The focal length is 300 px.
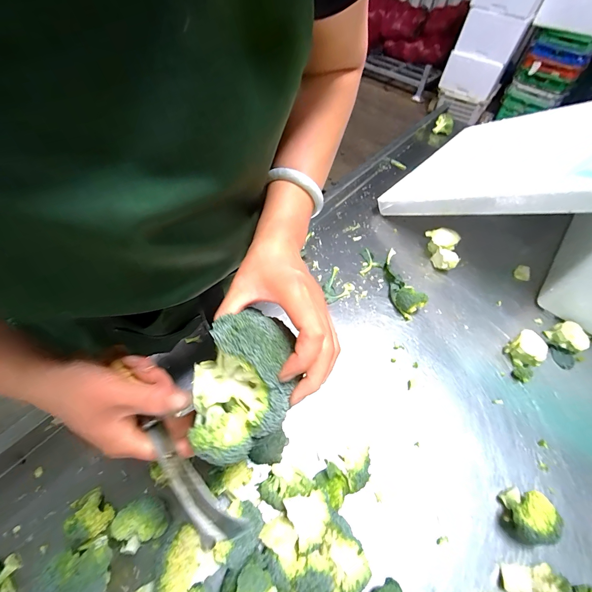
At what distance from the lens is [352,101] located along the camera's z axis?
1.067 feet

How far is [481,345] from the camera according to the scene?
0.53 metres

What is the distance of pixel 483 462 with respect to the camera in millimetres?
416

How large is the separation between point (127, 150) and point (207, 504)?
0.24 metres

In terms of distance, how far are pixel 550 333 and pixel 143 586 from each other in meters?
0.69

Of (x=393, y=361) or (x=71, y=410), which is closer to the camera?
(x=71, y=410)

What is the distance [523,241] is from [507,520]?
70.2 cm

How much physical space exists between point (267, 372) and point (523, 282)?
0.63 metres

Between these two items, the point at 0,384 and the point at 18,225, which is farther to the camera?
the point at 0,384

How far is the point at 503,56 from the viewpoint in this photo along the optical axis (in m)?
1.87

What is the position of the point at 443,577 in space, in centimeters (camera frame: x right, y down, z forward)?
(16.6, 31.7, 34.1)

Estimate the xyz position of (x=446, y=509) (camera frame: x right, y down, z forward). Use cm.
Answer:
(18.7, 26.6, 37.7)

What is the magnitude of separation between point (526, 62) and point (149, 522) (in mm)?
2948

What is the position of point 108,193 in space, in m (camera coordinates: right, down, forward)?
(-0.098, -0.054, 0.159)

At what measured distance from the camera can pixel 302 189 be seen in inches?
12.08

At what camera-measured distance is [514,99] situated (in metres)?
2.14

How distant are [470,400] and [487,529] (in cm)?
16.1

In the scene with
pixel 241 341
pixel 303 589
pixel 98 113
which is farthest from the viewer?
pixel 303 589

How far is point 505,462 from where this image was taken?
41.8 centimetres

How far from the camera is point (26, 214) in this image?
0.488 ft

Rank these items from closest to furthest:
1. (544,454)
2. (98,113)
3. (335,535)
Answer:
(98,113)
(335,535)
(544,454)

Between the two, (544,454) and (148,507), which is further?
(544,454)

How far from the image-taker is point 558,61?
186.3 centimetres
